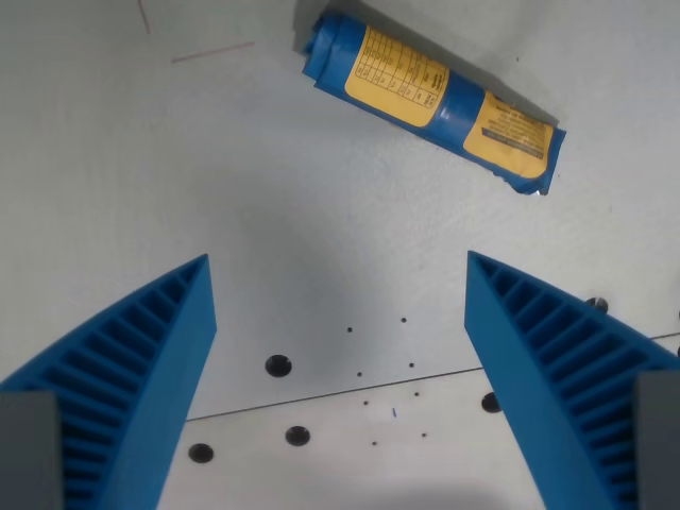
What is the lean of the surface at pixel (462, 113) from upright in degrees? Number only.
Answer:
85
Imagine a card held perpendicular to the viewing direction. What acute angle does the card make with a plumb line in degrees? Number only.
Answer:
66
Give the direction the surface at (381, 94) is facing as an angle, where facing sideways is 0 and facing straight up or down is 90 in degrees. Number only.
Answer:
72
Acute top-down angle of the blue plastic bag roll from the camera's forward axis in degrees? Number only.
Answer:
62
